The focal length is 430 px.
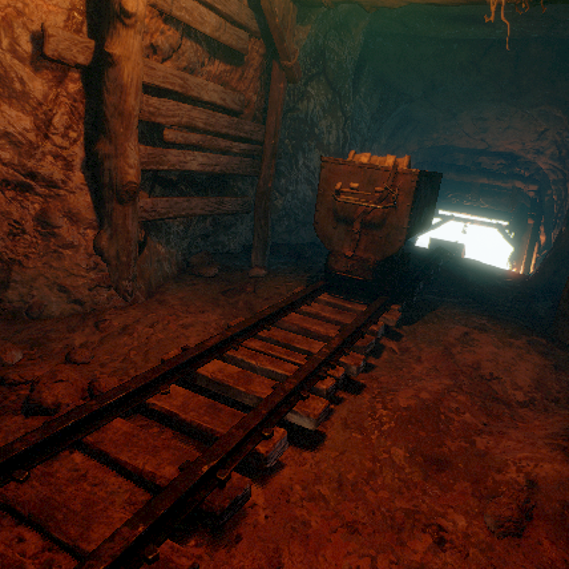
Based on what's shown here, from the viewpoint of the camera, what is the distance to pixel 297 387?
2630 millimetres

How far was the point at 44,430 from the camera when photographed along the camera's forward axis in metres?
2.06

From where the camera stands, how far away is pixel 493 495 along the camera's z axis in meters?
2.24

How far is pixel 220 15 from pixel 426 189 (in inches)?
122

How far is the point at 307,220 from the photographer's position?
8858 millimetres

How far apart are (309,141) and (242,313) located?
481 centimetres

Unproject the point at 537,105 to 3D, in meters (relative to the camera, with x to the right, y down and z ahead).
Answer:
(5.97, -4.21, 9.47)

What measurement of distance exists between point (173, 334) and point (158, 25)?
311 cm

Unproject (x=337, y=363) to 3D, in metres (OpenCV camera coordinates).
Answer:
(0.41, 0.60, 3.23)

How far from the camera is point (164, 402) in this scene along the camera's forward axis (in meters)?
2.49

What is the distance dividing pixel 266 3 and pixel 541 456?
5.32 metres

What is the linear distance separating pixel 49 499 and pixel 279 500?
985mm

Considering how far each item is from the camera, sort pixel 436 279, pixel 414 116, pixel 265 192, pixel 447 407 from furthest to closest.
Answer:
pixel 414 116
pixel 436 279
pixel 265 192
pixel 447 407

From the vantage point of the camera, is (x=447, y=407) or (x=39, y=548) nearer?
(x=39, y=548)

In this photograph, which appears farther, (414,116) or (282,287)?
(414,116)

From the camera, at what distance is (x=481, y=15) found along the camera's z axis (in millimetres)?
6862

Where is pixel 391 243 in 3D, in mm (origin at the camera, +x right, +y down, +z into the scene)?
(1074, -404, 4149)

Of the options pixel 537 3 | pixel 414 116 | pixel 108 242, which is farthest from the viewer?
pixel 414 116

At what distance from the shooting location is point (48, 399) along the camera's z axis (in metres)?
2.37

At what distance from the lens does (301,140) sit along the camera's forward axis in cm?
806

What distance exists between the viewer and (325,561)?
70.8 inches

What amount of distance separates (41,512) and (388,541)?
147cm

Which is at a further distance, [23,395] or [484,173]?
[484,173]
